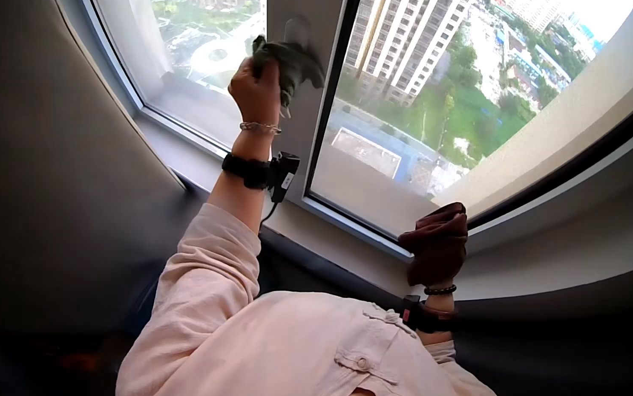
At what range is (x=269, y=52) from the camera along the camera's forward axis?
28.5 cm

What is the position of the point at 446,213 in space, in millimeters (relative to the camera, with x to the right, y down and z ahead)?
(228, 27, 419)

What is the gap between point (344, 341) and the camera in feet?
0.758

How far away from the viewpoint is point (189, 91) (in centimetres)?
99.2

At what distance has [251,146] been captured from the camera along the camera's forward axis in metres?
0.313

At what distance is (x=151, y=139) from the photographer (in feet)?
2.839

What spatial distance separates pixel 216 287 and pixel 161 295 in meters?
0.084

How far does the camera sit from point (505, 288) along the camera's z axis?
48.8 centimetres

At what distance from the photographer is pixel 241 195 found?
1.030 feet

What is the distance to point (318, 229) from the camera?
33.10 inches

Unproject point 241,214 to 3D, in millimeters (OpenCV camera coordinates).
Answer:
(-93, 21, 318)

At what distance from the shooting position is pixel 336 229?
83.1 cm

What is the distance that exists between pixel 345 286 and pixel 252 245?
85.0 cm

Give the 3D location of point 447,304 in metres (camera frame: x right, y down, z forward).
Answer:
(0.214, 0.174, 0.364)
